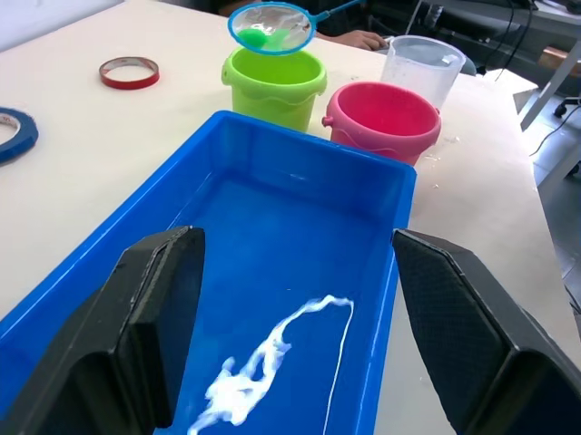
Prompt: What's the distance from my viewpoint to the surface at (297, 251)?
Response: 11.8 inches.

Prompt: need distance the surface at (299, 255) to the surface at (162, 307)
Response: 9.4 inches.

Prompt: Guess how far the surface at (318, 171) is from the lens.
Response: 12.8 inches.

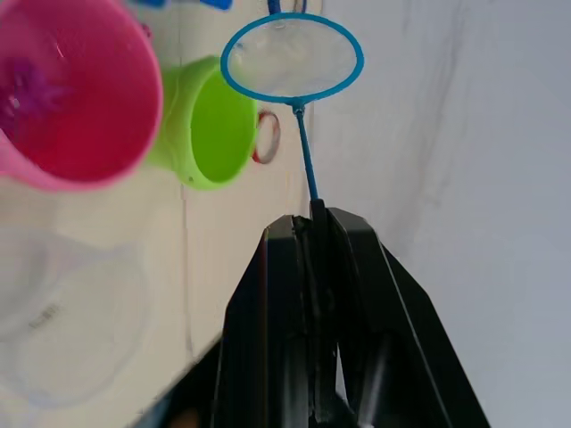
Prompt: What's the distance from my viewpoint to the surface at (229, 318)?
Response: 2.5 inches.

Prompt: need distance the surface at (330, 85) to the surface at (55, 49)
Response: 6.3 inches.

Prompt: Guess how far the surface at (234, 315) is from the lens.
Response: 2.5 inches.

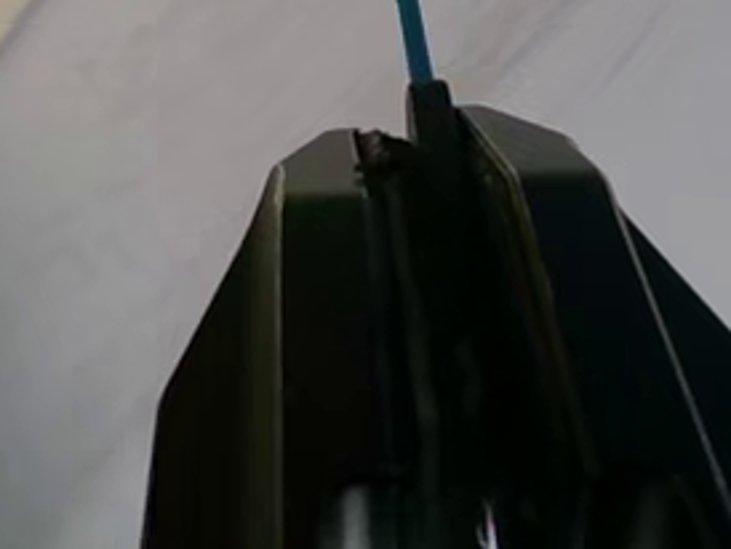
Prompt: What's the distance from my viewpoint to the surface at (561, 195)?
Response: 2.9 inches.

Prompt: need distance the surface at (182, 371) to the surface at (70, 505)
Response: 34.1 inches.

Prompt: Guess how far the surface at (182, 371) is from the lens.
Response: 2.7 inches.

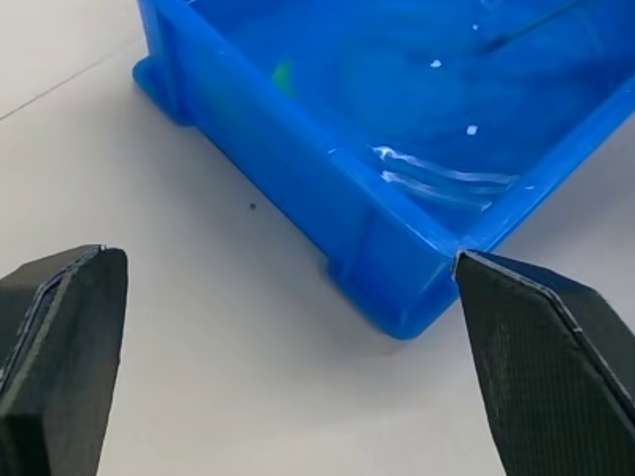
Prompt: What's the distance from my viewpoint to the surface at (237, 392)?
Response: 9.0 inches.

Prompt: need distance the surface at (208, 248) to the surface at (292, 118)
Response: 3.1 inches.

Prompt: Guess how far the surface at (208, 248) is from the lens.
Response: 10.2 inches.

